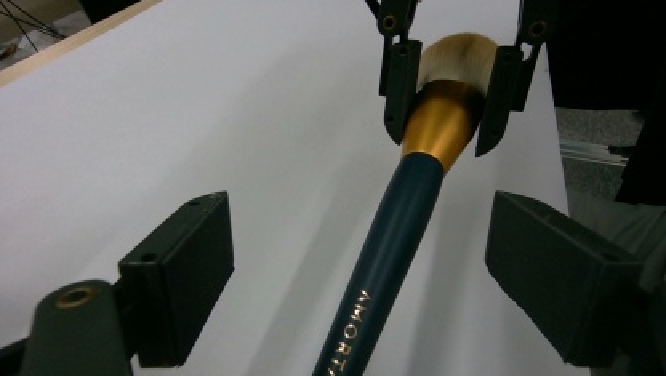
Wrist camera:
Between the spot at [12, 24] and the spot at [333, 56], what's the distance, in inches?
Looks like 63.4 in.

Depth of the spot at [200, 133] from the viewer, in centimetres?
Looks like 27.0 cm.

